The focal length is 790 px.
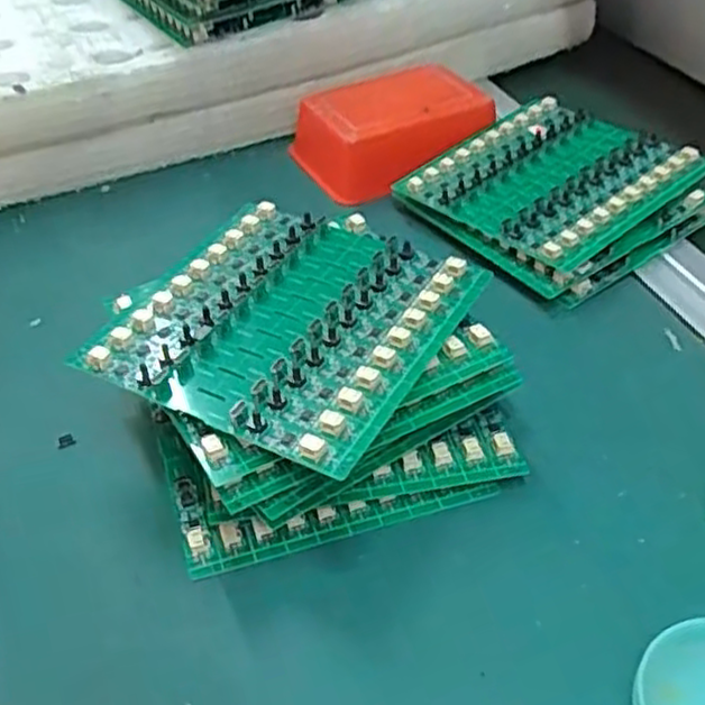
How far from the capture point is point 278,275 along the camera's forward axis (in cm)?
37.2

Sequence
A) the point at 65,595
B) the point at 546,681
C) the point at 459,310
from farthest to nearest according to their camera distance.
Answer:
the point at 459,310, the point at 65,595, the point at 546,681

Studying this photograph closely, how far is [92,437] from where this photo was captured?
15.10 inches

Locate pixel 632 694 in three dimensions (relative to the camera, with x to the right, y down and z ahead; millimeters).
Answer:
(99, 122, 279)

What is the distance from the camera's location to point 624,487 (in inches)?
13.94

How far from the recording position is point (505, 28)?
0.657 metres

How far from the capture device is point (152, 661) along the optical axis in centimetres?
29.4

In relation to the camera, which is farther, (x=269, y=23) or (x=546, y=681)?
(x=269, y=23)

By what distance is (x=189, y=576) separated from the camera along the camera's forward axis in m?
0.320

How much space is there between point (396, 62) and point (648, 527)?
0.424 meters

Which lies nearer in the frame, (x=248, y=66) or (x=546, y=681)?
(x=546, y=681)

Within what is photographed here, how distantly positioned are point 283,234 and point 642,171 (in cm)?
23.9

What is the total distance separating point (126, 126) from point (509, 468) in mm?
367

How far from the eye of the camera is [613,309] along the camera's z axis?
0.447 meters

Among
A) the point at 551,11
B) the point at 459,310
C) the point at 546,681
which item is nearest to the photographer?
the point at 546,681

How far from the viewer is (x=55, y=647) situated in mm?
299

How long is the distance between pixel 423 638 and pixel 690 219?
1.031 ft

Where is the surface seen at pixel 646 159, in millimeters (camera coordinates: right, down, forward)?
(178, -116, 507)

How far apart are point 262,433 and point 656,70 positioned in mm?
554

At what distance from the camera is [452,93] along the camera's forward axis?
22.80 inches

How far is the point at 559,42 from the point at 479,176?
242mm

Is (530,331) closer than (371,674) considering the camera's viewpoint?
No

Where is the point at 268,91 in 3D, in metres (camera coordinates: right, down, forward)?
(-0.062, -0.187, 0.587)
